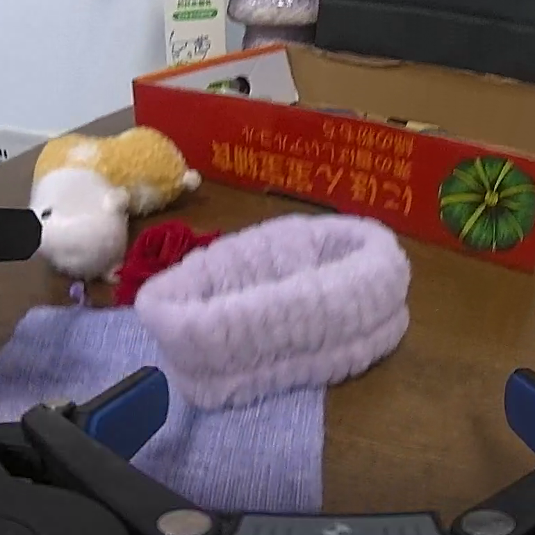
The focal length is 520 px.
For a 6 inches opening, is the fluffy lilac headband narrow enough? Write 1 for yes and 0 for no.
1
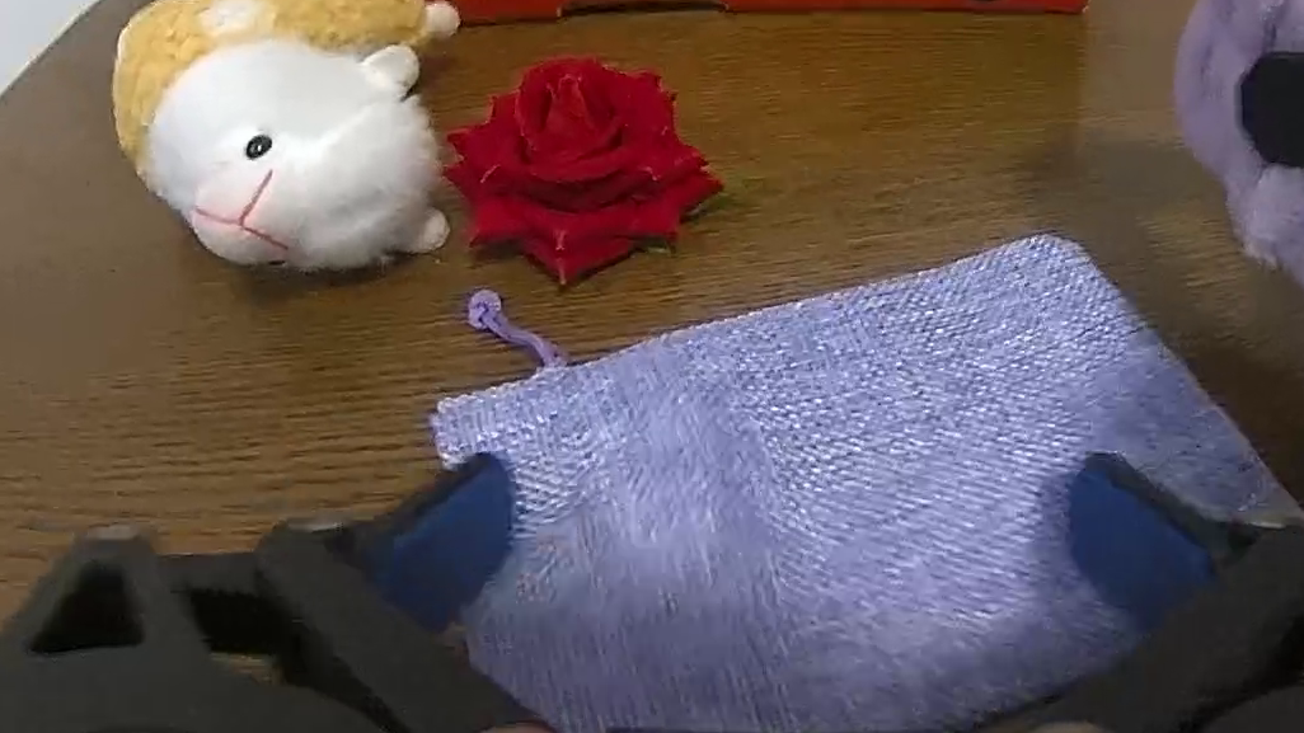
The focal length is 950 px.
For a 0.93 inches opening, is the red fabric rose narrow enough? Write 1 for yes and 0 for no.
0
